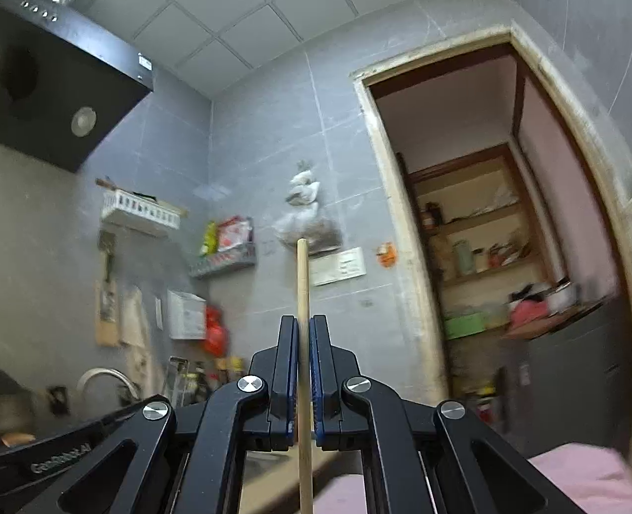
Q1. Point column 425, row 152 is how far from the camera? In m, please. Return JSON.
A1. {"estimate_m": 2.12}

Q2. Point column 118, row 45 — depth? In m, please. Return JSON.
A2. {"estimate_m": 0.47}

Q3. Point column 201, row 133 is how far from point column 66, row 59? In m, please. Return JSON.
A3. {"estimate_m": 1.02}

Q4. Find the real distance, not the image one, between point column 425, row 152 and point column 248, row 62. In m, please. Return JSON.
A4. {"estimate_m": 1.45}

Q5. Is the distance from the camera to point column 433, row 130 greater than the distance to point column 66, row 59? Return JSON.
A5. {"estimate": true}

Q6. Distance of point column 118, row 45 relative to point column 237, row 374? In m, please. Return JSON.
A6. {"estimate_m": 1.04}

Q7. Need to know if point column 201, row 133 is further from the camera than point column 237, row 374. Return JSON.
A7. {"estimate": true}

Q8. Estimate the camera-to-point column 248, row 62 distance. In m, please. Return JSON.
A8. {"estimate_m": 1.27}

